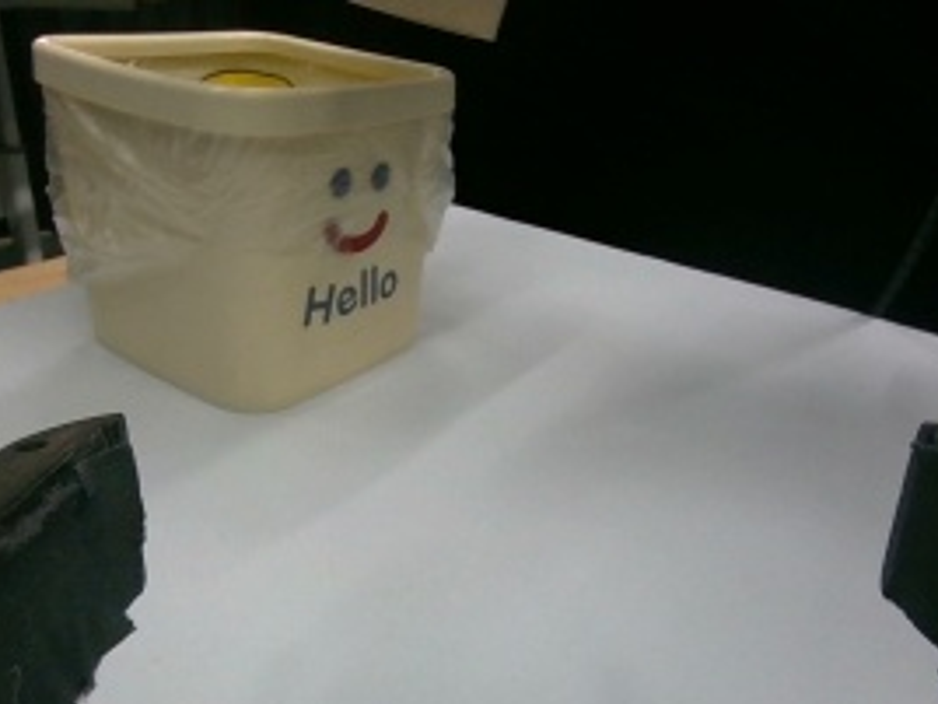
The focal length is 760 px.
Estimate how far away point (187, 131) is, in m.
0.306
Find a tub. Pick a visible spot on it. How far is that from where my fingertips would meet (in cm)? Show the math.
Where the fingertips would meet: at (506, 471), depth ≈ 11.4 cm
Tub: at (250, 211), depth ≈ 31.8 cm
Forward = object depth - fingertip depth = 31.8 - 11.4 = 20.4 cm
Right of the fingertips ≈ -9.0 cm
Down from the fingertips ≈ -9.5 cm
Straight-line distance = √(forward² + right² + down²) = √(20.4² + (-9.0)² + (-9.5)²) = 24.2 cm
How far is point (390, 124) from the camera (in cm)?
35.1
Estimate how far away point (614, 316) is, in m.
0.524
